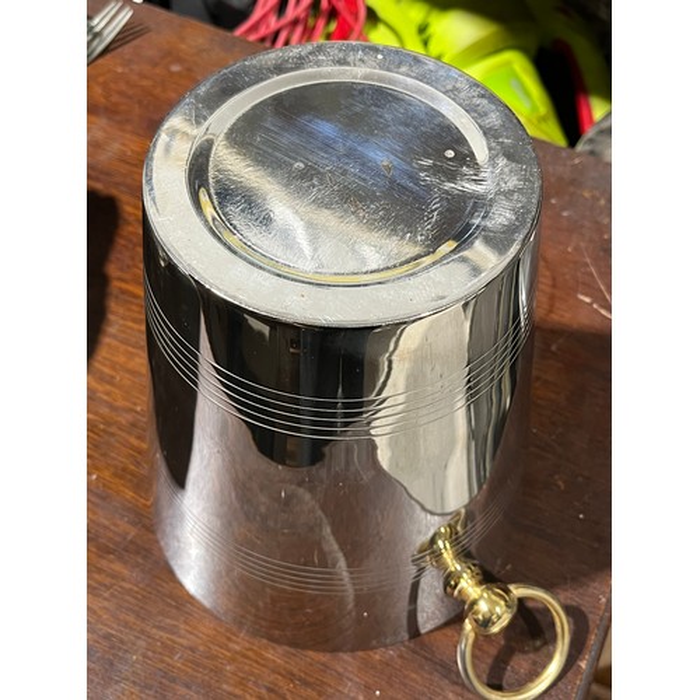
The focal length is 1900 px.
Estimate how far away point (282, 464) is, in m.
0.75
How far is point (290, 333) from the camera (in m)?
0.72
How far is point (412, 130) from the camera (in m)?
0.77
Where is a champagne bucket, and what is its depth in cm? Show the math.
Location: (336, 336)
Opposite edges: (315, 647), (353, 46)
Size in the image = sqrt((353 - 315)^2 + (647 - 46)^2) = 602 px
Actual size: about 24.0 cm
Distance from the camera = focal length * actual size / size in the image = 1900 * 24.0 / 602 = 75.7 cm
